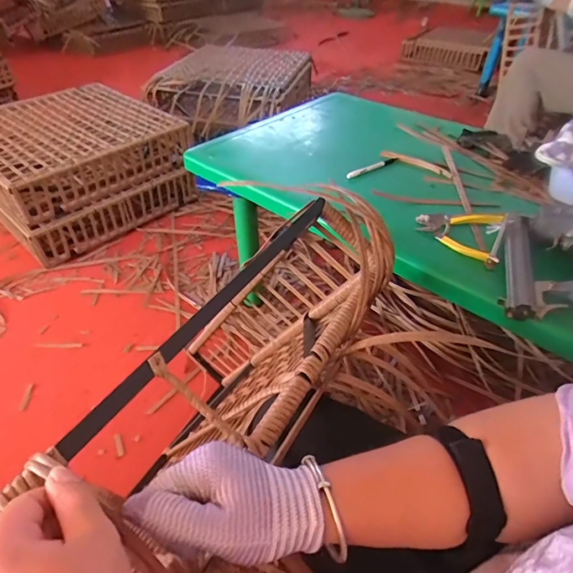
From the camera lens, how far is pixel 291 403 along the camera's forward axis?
0.381 metres

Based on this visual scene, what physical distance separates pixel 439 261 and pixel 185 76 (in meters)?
1.871

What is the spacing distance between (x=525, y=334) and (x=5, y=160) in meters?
1.524

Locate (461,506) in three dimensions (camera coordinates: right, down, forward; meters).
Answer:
(0.117, 0.147, 0.272)

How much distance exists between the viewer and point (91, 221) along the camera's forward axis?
1.427 meters

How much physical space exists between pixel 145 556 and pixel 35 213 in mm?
1308

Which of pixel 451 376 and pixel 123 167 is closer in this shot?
pixel 451 376

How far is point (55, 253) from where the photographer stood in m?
1.371

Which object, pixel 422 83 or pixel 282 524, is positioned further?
pixel 422 83

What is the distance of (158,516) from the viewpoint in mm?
238

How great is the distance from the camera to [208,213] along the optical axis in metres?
1.617

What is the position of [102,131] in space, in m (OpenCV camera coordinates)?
(-0.665, -0.559, 1.462)

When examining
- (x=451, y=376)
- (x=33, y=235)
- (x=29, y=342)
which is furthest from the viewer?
(x=33, y=235)

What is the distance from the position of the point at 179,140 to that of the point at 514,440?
1562 millimetres

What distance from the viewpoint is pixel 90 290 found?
1.330 metres

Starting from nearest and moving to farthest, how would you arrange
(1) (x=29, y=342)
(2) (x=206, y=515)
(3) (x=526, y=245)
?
(2) (x=206, y=515), (3) (x=526, y=245), (1) (x=29, y=342)

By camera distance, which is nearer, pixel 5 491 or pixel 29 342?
pixel 5 491

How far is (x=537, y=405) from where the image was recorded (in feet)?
1.012

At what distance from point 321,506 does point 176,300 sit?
3.518 ft

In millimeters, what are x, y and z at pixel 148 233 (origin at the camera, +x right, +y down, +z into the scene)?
(-524, -203, 1541)

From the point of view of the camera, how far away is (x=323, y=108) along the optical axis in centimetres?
112.6

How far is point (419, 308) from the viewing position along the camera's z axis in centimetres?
108.2

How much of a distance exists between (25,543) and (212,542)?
0.094 metres
